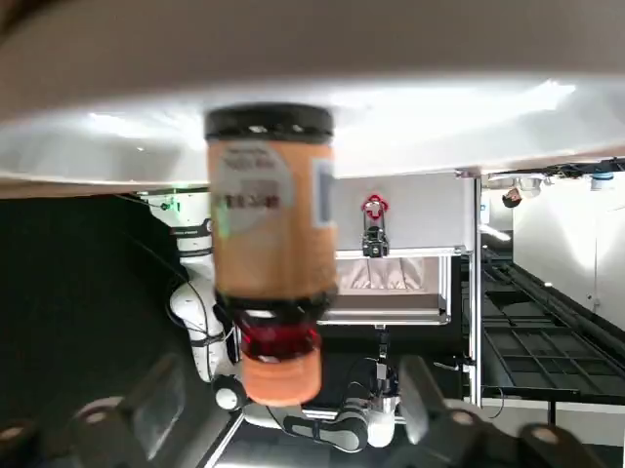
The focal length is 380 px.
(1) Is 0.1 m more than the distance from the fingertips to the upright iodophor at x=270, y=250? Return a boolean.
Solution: true
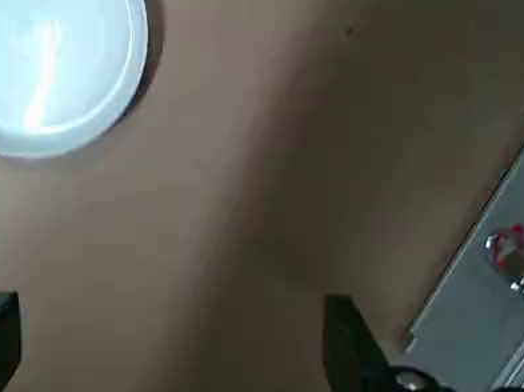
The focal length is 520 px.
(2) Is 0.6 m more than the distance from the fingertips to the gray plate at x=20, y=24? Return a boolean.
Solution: true
